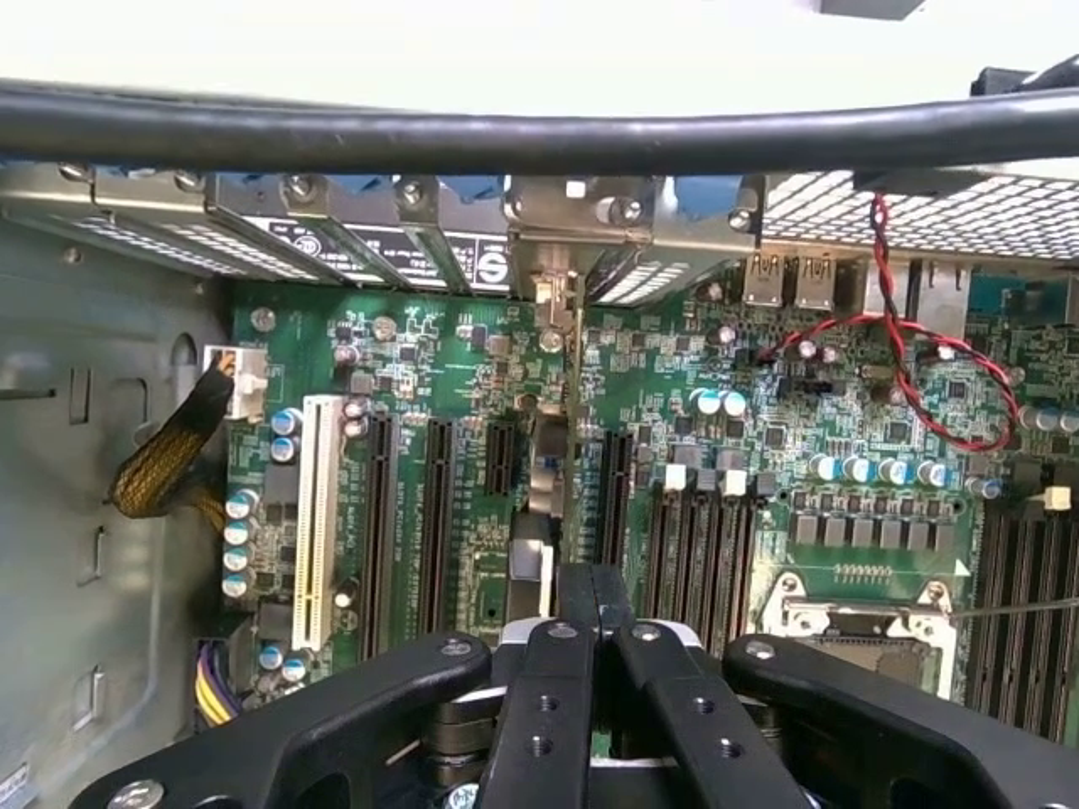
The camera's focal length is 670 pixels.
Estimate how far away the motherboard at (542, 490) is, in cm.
23.3
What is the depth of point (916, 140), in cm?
7.8
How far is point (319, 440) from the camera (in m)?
0.220
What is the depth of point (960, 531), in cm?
24.3
